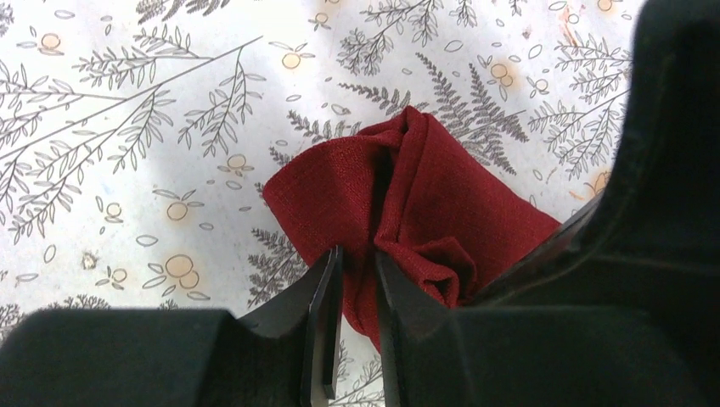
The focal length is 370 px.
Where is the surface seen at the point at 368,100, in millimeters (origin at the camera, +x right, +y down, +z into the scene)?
(3, -52, 178)

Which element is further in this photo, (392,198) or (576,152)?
(576,152)

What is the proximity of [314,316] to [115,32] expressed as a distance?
0.172 metres

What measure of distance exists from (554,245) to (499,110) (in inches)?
4.63

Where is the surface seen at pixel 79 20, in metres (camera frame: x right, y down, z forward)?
(-0.130, -0.086, 0.166)

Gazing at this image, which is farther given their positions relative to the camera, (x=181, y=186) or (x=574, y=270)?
(x=181, y=186)

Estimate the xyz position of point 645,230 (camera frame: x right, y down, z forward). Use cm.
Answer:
(4.4, 0.4, 5.6)

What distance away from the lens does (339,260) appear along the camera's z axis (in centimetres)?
13.6

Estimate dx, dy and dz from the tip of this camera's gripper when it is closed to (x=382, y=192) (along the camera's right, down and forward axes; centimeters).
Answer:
(1.1, -2.5, 0.1)

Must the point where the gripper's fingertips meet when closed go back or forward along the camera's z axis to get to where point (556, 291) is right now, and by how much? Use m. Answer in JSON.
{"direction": "back", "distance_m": 0.068}

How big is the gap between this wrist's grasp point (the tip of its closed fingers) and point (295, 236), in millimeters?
27

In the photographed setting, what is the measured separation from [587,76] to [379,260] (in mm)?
160

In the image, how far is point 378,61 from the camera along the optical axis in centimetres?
18.1

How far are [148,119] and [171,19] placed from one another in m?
0.050

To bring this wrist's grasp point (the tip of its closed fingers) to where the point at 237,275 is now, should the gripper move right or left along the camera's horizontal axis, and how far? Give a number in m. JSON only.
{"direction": "left", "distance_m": 0.053}

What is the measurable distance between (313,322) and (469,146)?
13.3 cm

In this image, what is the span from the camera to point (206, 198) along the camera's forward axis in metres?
0.163

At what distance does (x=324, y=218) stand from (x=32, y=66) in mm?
149

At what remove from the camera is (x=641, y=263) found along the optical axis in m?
0.061

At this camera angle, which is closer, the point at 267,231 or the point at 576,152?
the point at 267,231

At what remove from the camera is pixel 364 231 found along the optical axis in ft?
0.474

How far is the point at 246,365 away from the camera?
0.146ft

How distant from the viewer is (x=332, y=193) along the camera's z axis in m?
0.146

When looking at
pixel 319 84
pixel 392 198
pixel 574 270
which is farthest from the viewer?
pixel 319 84

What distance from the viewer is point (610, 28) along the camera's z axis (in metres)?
0.201

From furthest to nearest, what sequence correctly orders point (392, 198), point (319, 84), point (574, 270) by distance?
1. point (319, 84)
2. point (392, 198)
3. point (574, 270)

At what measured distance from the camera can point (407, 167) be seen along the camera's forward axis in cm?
14.7
